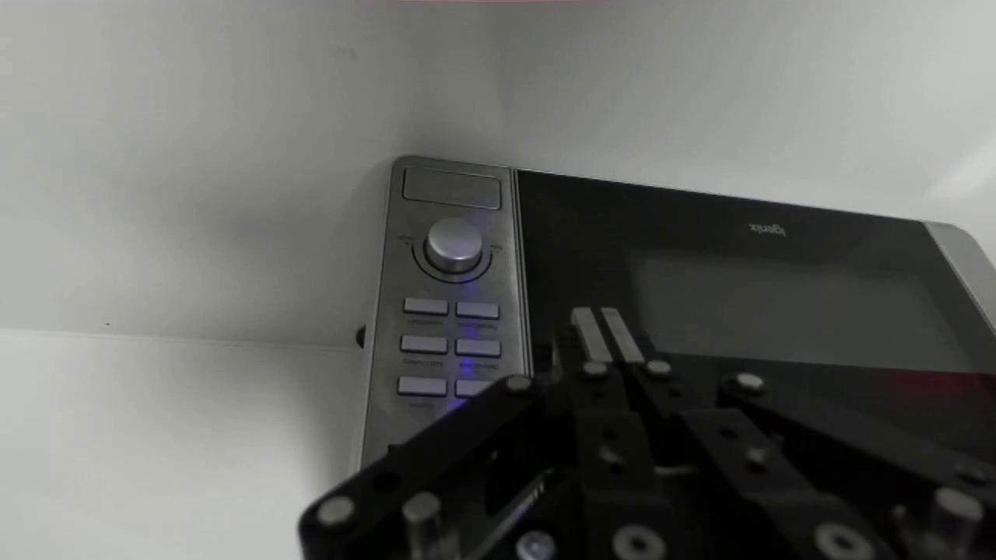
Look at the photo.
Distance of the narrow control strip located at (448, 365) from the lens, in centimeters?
approx. 26 cm

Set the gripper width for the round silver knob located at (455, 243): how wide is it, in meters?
approx. 0.03 m

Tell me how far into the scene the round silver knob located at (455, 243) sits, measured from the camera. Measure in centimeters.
approx. 29 cm

